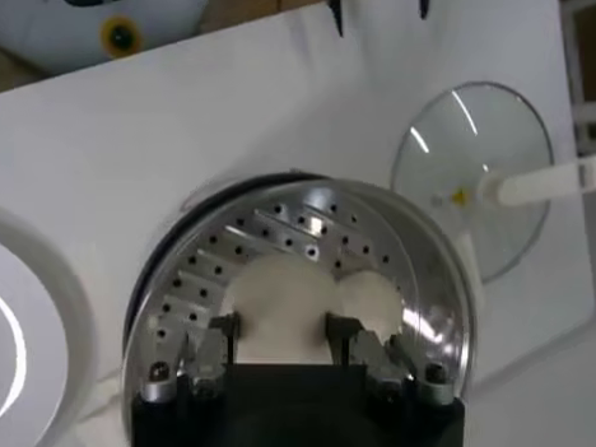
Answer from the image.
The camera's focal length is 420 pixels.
Operator: what depth is the spot at (518, 130) at
In meters, please.
Robot: 0.650 m.
Operator: How far back from the lens is the steamer floor at (222, 262), in meters?
Robot: 0.361 m.
Operator: what depth is the spot at (408, 98) at
In meters, please.
Robot: 0.572 m.
Operator: How far is the spot at (529, 8) from me, looking through this camera, in meters?
Robot: 0.625 m.
